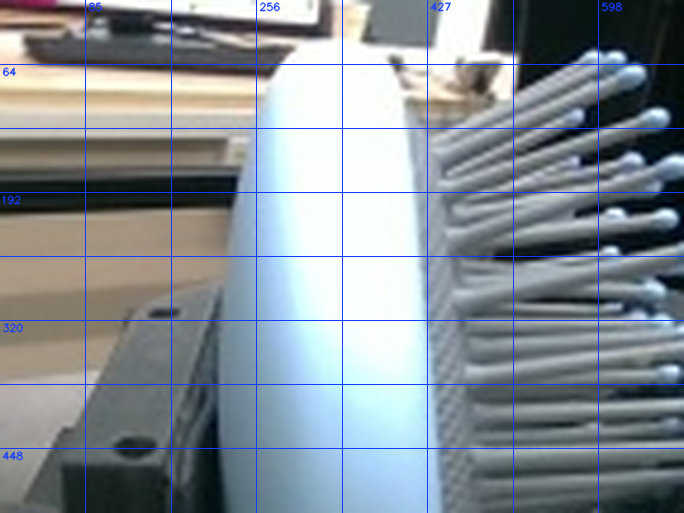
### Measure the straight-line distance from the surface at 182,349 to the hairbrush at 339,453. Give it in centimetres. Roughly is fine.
3cm.

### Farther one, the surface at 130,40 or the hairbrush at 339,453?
The surface at 130,40.

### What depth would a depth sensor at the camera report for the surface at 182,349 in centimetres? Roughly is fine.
9cm.

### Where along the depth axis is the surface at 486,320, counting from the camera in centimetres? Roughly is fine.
10cm.

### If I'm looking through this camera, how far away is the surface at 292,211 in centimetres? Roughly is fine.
8cm.

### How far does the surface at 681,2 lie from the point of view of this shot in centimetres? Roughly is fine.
135cm.

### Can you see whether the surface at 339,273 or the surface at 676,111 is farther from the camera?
The surface at 676,111.

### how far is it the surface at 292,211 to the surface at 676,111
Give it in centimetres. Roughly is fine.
145cm.

